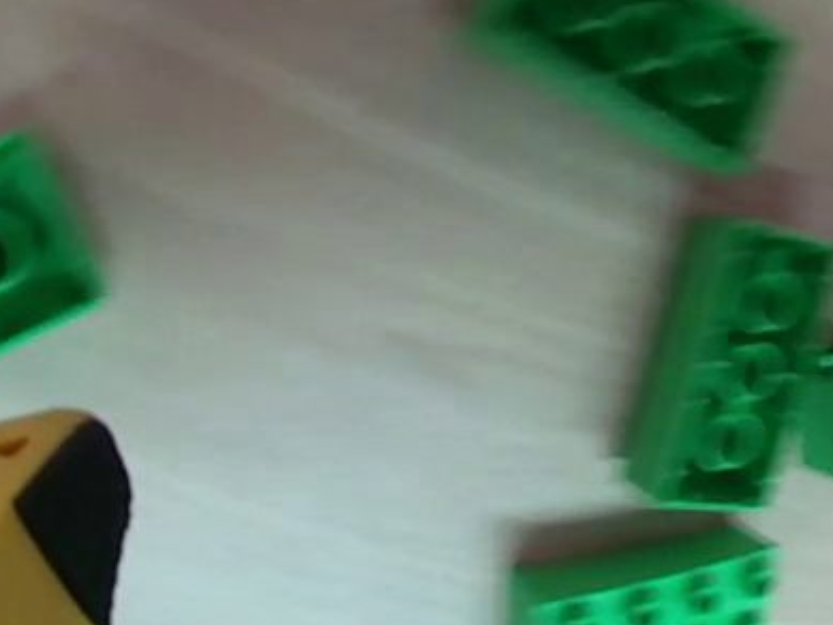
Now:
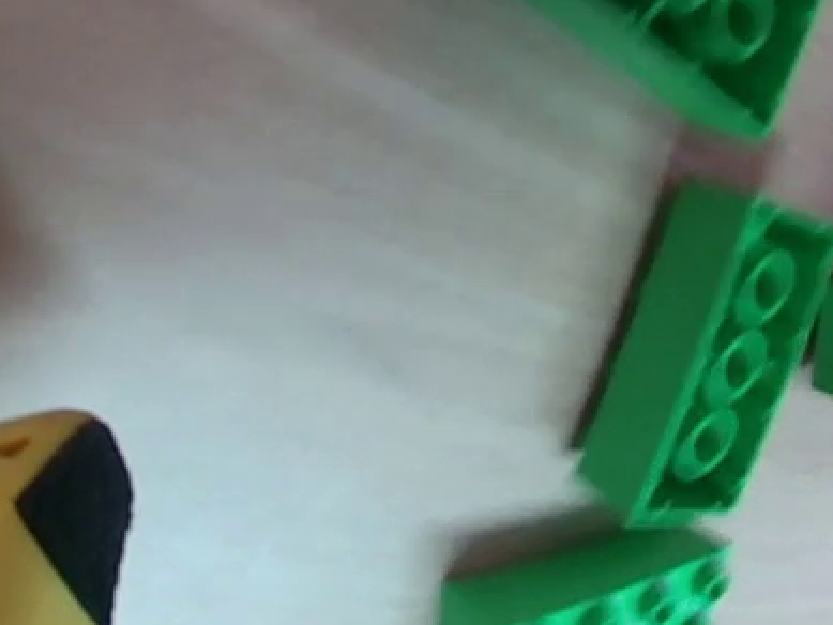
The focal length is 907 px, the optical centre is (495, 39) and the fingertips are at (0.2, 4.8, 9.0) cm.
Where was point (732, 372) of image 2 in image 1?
[749, 378]
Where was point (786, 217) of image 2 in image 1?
[775, 236]
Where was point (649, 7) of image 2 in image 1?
[620, 70]
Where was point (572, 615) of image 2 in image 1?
[616, 595]
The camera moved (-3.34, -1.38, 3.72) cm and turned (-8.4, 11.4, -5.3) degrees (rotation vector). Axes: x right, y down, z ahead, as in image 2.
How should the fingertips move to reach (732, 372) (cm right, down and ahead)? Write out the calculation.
Same point in image 1: (749, 378)
Lens distortion: small
Corrected for the turn = (749, 378) rotated by (8.4, -11.4, 5.3) degrees = (532, 237)
Disparity in x = 532 − 732 = -200 px
Pixels from centre = 532 − 495 = 37 px
Depth = (focal length × move right − pixels from centre × move ahead) / disparity = (907 × (-3.34) − 37 × 3.72) / (-200) = (-3029.38 − 137.64) / (-200) = -3167.02 / (-200) = 15.8 cm
Right of the camera ≈ 4.5 cm
Down from the camera ≈ 6.3 cm
Offset = (right, down, depth) − fingertips = (4.5, 6.3, 15.8) − (0.2, 4.8, 9.0) = (4.3, 1.5, 6.8) cm
Is that point where the fingertips would close? no
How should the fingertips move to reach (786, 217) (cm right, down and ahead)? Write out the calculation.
Same point in image 1: (775, 236)
Lens distortion: small
Corrected for the turn = (775, 236) rotated by (8.4, -11.4, 5.3) degrees = (570, 110)
Disparity in x = 570 − 786 = -216 px
Pixels from centre = 570 − 495 = 75 px
Depth = (focal length × move right − pixels from centre × move ahead) / disparity = (907 × (-3.34) − 75 × 3.72) / (-216) = (-3029.38 − 279) / (-216) = -3308.38 / (-216) = 15.3 cm
Right of the camera ≈ 5.2 cm
Down from the camera ≈ 3.2 cm
Offset = (right, down, depth) − fingertips = (5.2, 3.2, 15.3) − (0.2, 4.8, 9.0) = (5.0, -1.6, 6.3) cm
Is that point where the fingertips would close? no
